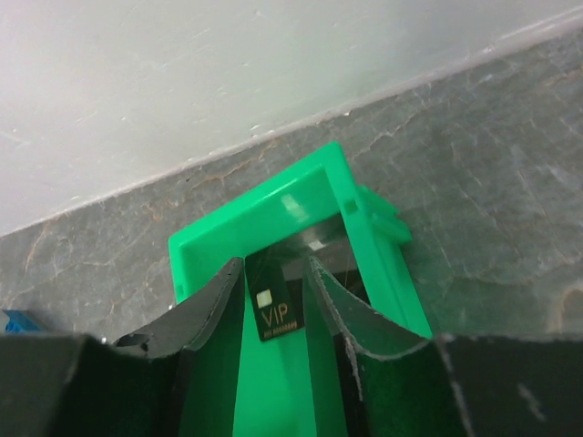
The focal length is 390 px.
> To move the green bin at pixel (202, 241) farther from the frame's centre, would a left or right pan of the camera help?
right
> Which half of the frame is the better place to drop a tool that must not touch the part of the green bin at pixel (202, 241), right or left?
right
